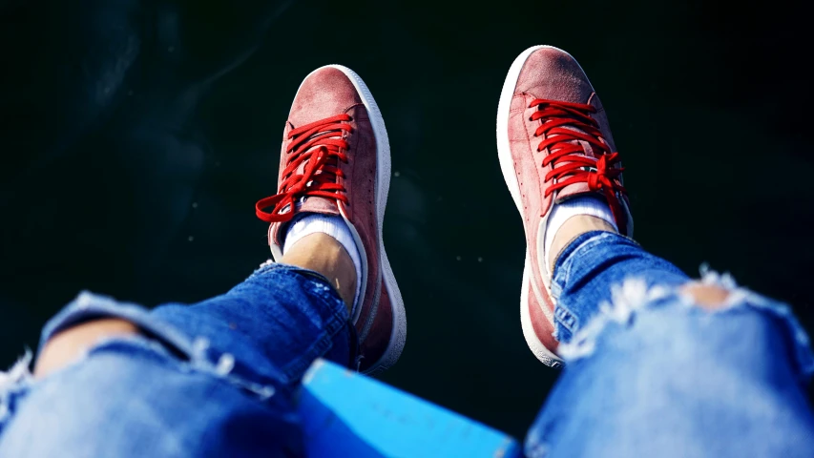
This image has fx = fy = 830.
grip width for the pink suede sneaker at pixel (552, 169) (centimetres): 10
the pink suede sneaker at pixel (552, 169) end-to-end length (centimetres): 26
